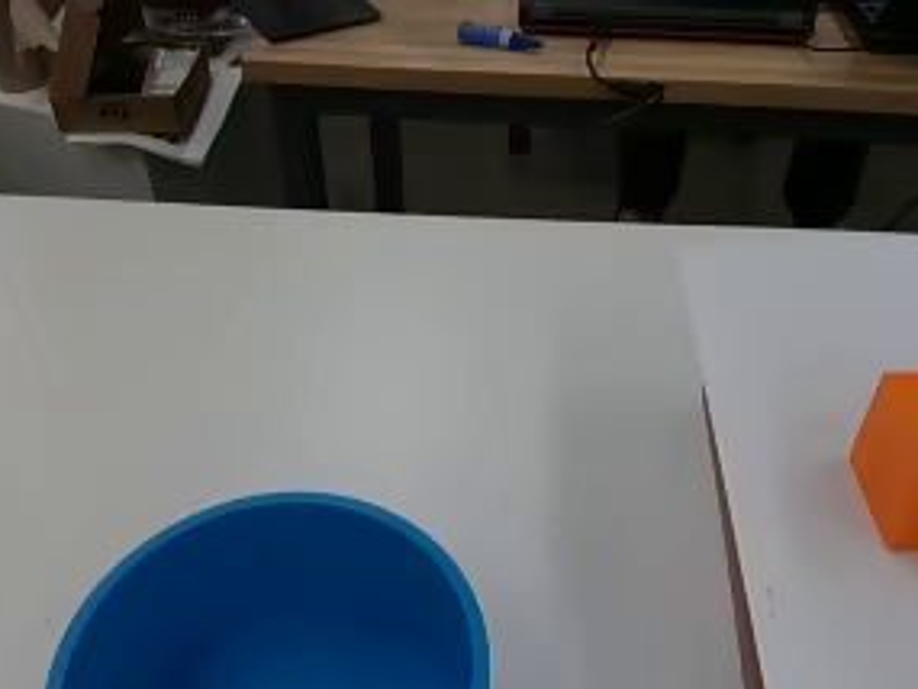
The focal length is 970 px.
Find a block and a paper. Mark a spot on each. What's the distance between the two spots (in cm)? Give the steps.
Block: at (887, 449), depth ~ 39.6 cm
Paper: at (188, 152), depth ~ 141.9 cm
Gap in the image plane ~ 62.8 cm
Depth gap = 141.9 - 39.6 = 102.3 cm
Total distance = sqrt(gap in the image plane**2 + depth gap**2) = sqrt(62.8**2 + 102.3**2) = 120.0 cm
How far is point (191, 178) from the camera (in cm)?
154.1
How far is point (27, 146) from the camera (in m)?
1.557
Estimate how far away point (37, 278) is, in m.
0.694
